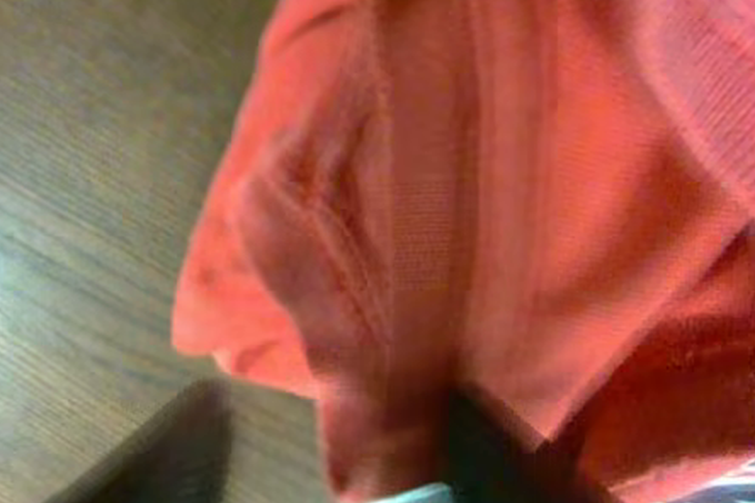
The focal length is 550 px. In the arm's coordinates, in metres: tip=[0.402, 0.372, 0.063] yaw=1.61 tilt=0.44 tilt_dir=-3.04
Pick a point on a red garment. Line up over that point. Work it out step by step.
Red garment: pixel (546, 204)
Where the gripper would land: (336, 445)
Offset right in the image: about 0.037 m
Offset up in the image: about 0.047 m
Image right, in the arm's axes = (cos(yaw), sin(yaw)) = (cos(1.61), sin(1.61)) = (-0.039, 0.999)
Image up, in the arm's axes = (-sin(yaw), cos(yaw)) = (-0.999, -0.039)
Move = offset right * image right + offset up * image up = 0.037 * (-0.039, 0.999) + 0.047 * (-0.999, -0.039) = (-0.048, 0.035) m
Goal = tip + move = (0.402, 0.372) + (-0.048, 0.035) = (0.354, 0.407) m
Distance to move = sqrt((-0.048)^2 + 0.035^2) = 0.059 m
Lined up already (within 0.02 m)? 0.059 >= 0.02, so no
